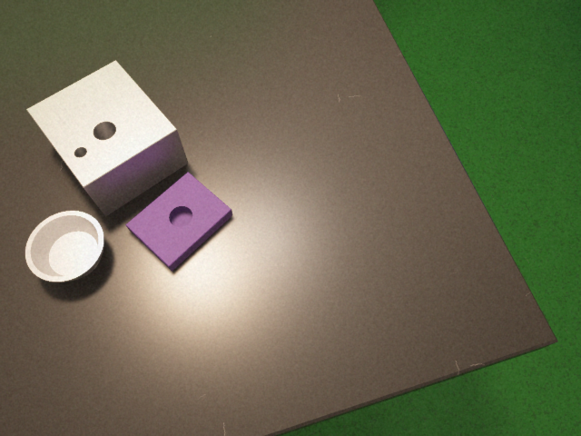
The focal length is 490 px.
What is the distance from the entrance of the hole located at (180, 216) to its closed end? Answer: 0.9 centimetres.
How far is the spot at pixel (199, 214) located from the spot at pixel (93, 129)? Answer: 10.2 centimetres.
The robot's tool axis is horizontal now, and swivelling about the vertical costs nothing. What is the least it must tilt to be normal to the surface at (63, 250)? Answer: 90°.
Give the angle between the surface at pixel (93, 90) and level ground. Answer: 0°.
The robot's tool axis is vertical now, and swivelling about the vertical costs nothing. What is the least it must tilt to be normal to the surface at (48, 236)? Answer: 68°.
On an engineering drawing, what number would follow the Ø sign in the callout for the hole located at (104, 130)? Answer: 1.7 centimetres.
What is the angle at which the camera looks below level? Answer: 64°.
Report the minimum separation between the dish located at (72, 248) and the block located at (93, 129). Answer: 1.0 centimetres.
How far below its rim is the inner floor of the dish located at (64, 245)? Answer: 1.6 centimetres.
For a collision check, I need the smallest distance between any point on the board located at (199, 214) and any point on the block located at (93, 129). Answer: 1.3 centimetres.
